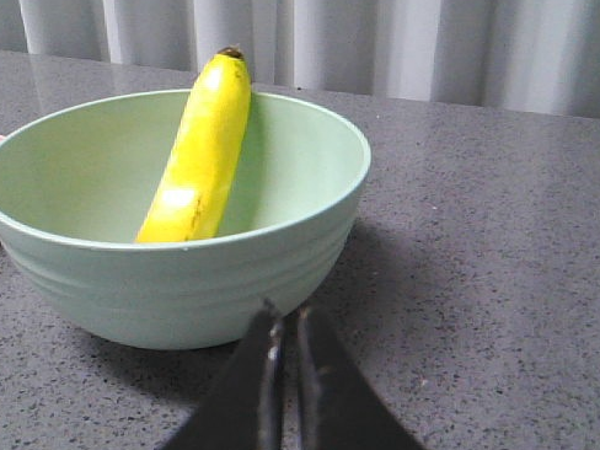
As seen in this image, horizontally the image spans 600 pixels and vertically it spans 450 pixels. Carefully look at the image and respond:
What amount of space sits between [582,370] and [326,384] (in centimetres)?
27.4

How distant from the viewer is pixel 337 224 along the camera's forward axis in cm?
27.1

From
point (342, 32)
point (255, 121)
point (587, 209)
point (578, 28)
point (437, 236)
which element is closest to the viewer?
point (255, 121)

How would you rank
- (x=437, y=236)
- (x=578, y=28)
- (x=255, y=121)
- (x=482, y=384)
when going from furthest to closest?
(x=578, y=28), (x=437, y=236), (x=255, y=121), (x=482, y=384)

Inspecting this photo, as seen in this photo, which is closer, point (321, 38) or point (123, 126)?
point (123, 126)

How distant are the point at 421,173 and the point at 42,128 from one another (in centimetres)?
30.3

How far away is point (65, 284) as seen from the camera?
0.252m

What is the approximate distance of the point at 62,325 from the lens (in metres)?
0.337

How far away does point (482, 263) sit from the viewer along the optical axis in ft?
1.306

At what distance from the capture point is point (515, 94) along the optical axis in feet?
2.199

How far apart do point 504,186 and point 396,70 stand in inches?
10.00

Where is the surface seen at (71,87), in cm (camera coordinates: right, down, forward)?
(-27.4, -16.5, 71.1)

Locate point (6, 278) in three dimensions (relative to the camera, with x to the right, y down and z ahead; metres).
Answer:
(-0.182, 0.033, 0.373)

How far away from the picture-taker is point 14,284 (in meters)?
0.369

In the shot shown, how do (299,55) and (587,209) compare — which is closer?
(587,209)

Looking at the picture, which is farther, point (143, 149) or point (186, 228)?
point (143, 149)

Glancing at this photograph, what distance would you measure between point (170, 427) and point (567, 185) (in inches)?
14.68

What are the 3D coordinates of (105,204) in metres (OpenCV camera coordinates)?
(-0.124, -0.013, 0.379)

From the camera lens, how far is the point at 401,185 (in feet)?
1.622

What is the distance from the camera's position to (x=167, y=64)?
2.618 ft

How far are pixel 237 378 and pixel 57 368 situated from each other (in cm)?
25.4

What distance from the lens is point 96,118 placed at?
1.235 ft
